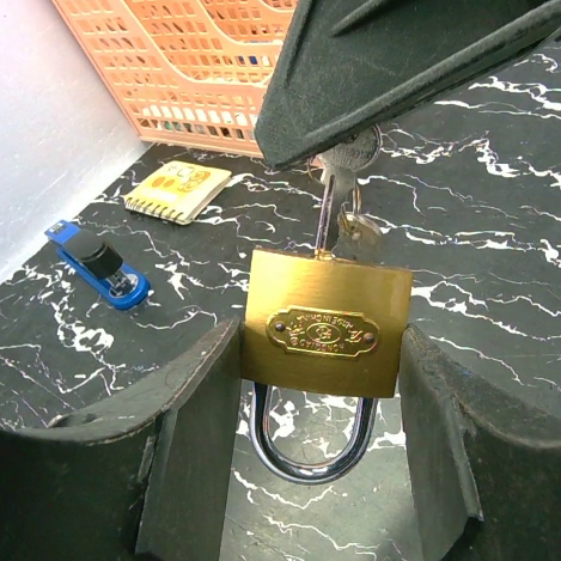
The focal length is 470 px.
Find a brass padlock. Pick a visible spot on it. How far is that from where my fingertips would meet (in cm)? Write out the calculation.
Where the fingertips would meet: pixel (320, 336), depth ≈ 14.9 cm
Brass padlock: pixel (325, 318), depth ≈ 13.4 cm
Ahead = object depth - fingertip depth = 13.4 - 14.9 = -1.5 cm
Right of the fingertips ≈ 0.2 cm
Down from the fingertips ≈ -0.7 cm
Distance = √(ahead² + right² + down²) = √((-1.5)² + 0.2² + (-0.7)²) = 1.7 cm
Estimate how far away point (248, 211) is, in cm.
46.8
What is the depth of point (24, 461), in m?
0.045
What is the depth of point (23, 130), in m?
0.507
